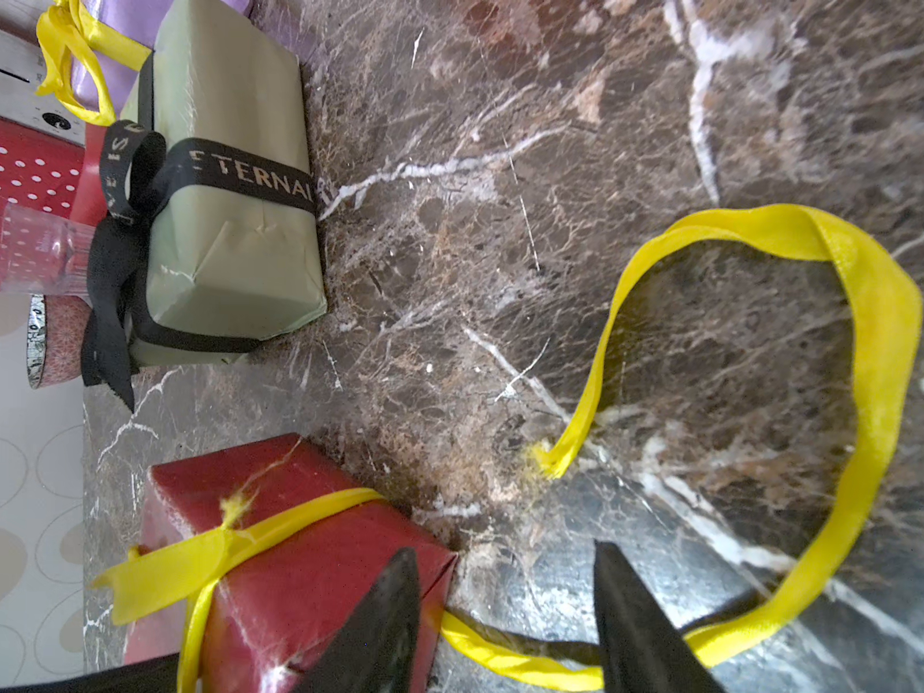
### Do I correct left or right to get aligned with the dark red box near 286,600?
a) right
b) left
b) left

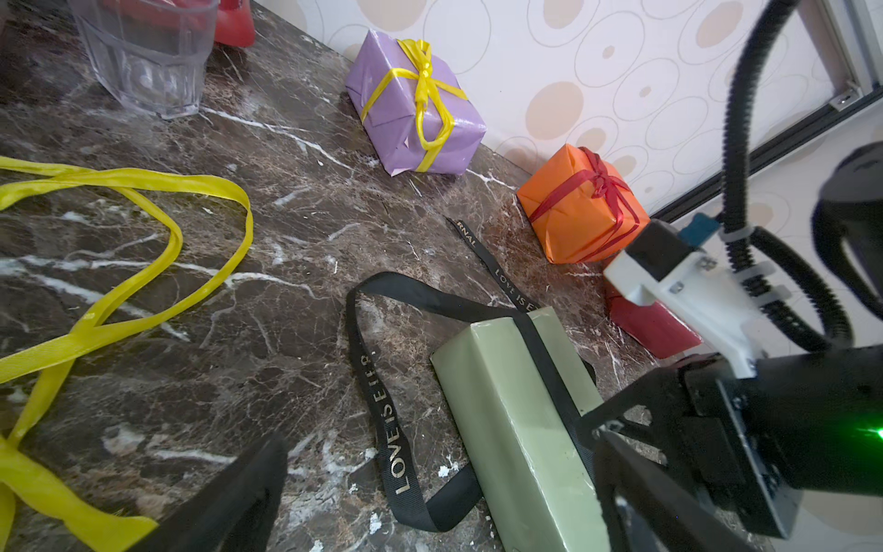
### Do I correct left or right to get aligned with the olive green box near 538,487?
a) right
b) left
a) right

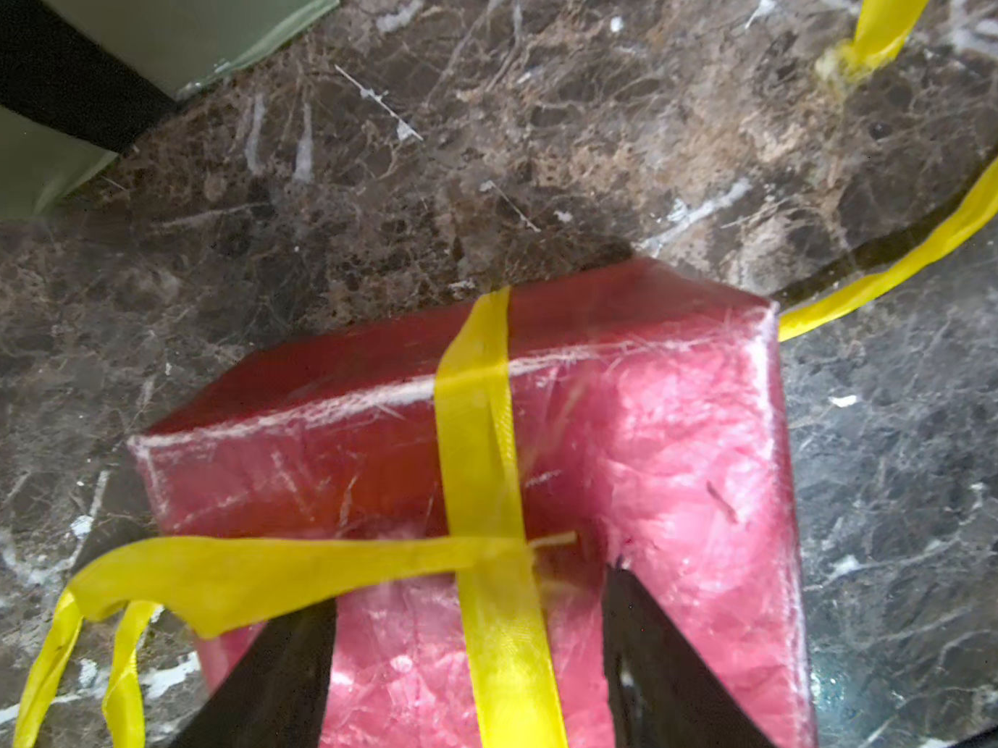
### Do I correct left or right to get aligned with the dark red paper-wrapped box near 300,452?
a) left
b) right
a) left

